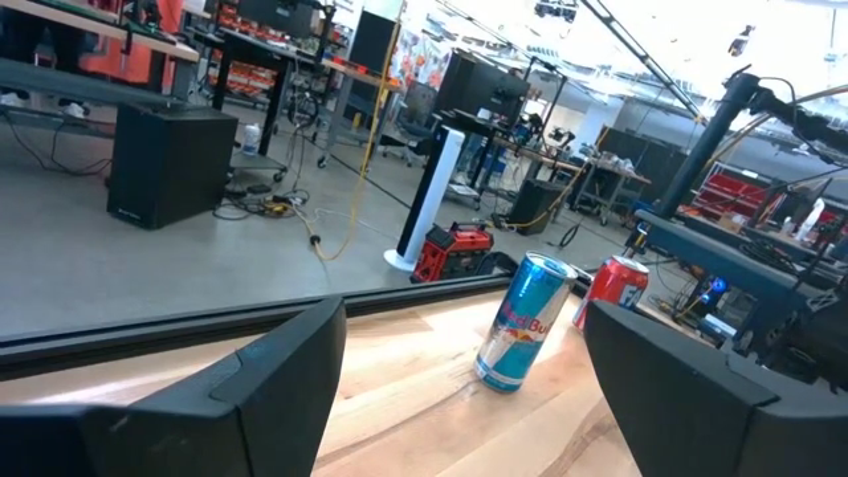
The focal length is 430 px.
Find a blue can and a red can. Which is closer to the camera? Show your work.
Blue can: at (543, 282), depth ≈ 38.1 cm
Red can: at (619, 284), depth ≈ 57.5 cm
Compare the depths: 38.1 < 57.5
Closer: blue can
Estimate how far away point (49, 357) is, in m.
0.269
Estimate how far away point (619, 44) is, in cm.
459.6
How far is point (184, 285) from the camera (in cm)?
172.6
